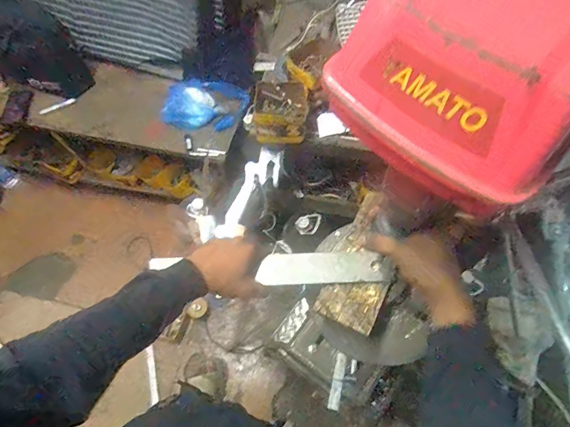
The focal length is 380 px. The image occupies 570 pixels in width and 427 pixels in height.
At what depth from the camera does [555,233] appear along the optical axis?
3.895ft

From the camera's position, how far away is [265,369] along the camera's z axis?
1424 mm

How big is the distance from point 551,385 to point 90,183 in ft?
5.820

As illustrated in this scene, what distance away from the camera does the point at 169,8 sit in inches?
54.54

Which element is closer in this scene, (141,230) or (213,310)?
(213,310)

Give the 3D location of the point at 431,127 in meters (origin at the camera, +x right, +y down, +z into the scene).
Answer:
(0.088, -0.052, 0.232)

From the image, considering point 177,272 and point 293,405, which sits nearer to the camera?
point 177,272

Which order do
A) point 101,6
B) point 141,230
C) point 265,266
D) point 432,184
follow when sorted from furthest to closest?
1. point 141,230
2. point 101,6
3. point 265,266
4. point 432,184

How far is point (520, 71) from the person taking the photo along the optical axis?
19.6 cm

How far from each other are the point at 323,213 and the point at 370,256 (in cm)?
65.9

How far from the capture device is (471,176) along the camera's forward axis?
8.96 inches

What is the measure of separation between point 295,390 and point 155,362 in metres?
0.524

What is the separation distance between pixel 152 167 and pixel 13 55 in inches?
24.26

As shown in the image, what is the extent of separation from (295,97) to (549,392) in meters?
1.036

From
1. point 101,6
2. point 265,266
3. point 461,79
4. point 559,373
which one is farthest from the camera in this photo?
point 101,6

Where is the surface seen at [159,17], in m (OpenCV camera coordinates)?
(-0.456, -0.715, 1.396)

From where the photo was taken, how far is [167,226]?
1693 mm

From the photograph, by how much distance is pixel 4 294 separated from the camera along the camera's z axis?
64.60 inches

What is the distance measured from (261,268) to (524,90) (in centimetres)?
44.2

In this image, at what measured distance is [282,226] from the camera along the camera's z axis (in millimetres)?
1299

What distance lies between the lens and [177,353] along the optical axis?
142.4cm

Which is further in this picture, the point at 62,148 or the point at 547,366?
the point at 62,148

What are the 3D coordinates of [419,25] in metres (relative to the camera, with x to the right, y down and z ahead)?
(0.076, -0.106, 0.218)
